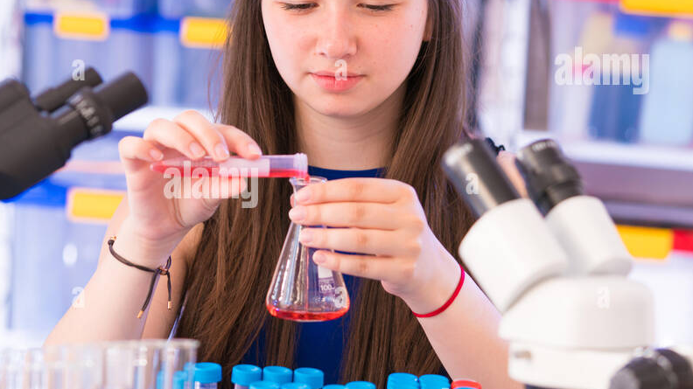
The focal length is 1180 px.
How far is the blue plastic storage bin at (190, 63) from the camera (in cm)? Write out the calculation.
Endpoints: (191, 15), (191, 108)
True size ≈ 20.8 cm
Size in pixels = 108 - 15 = 93 px
Distance = focal length × true size / size in pixels = 1180 × 20.8 / 93 = 263.9 cm
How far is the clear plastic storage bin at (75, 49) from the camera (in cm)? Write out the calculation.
Endpoints: (22, 52), (152, 52)
True size ≈ 29.0 cm
Size in pixels = 152 - 22 = 130 px
Distance = focal length × true size / size in pixels = 1180 × 29.0 / 130 = 263.2 cm
